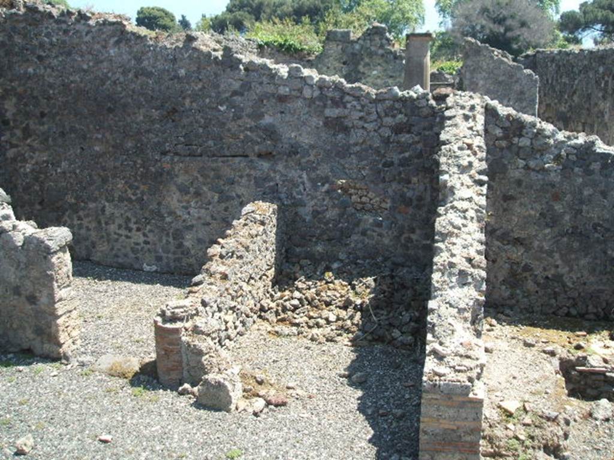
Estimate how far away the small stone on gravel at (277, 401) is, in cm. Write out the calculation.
Edge pixels: (264, 399), (287, 401)
Physical size ≈ 21.9 cm
Apparent size = √((287 - 264)² + (401 - 399)²) = 23 px
Focal length ≈ 800 px
Depth = focal length × physical size / apparent size = 800 × 21.9 / 23 = 761.7 cm
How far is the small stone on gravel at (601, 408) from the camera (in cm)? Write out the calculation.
Edge pixels: (589, 410), (613, 410)
Physical size ≈ 22.8 cm
Apparent size = 613 - 589 = 24 px
Depth = focal length × physical size / apparent size = 800 × 22.8 / 24 = 760.0 cm
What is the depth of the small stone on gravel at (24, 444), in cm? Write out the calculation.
Edge pixels: (25, 435), (25, 455)
Physical size ≈ 16.3 cm
Apparent size = 455 - 435 = 20 px
Depth = focal length × physical size / apparent size = 800 × 16.3 / 20 = 652.0 cm
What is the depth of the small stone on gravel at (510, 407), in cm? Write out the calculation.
Edge pixels: (498, 405), (520, 405)
Physical size ≈ 19.6 cm
Apparent size = 520 - 498 = 22 px
Depth = focal length × physical size / apparent size = 800 × 19.6 / 22 = 712.7 cm
